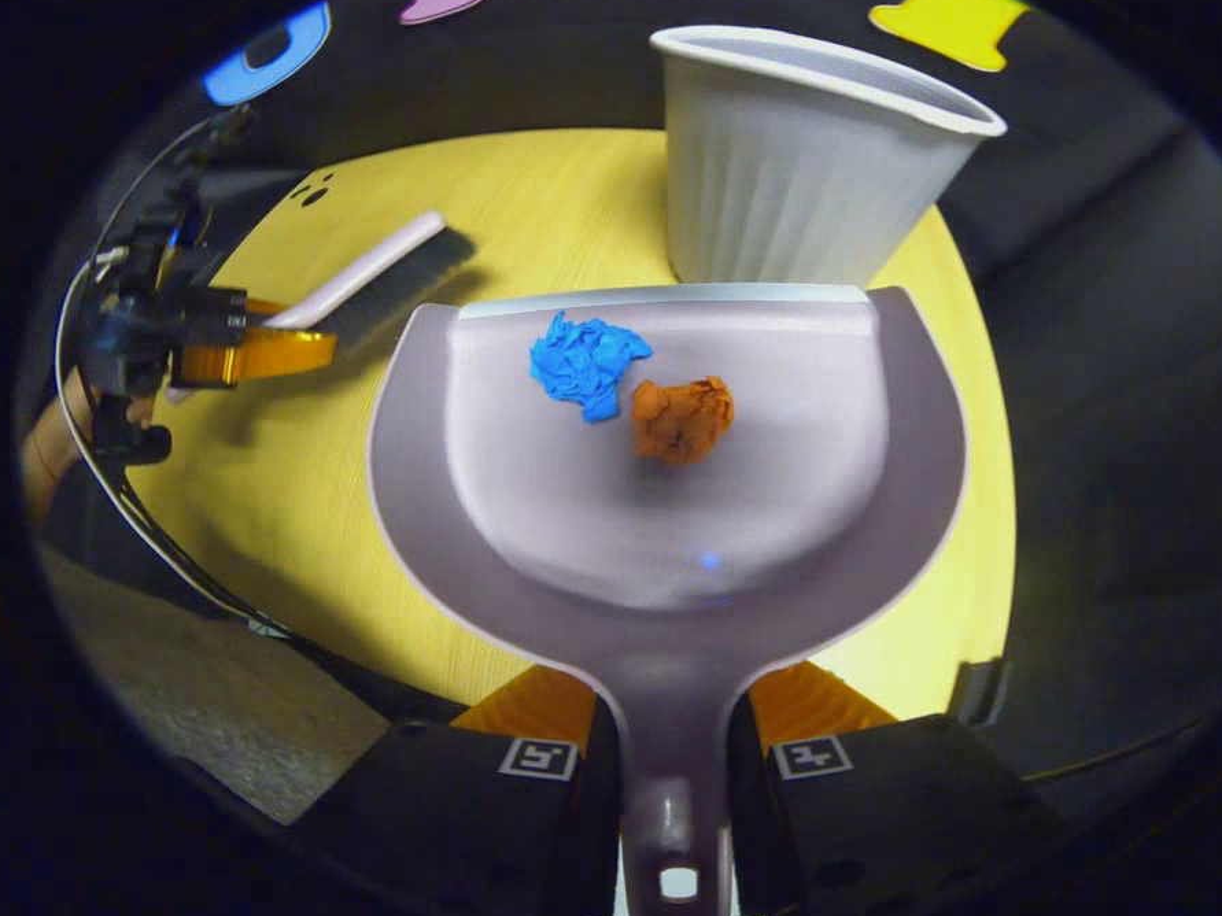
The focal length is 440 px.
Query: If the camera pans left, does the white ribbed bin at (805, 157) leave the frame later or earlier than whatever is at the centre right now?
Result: Earlier.
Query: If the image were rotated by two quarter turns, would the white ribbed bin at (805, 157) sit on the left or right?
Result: Left.
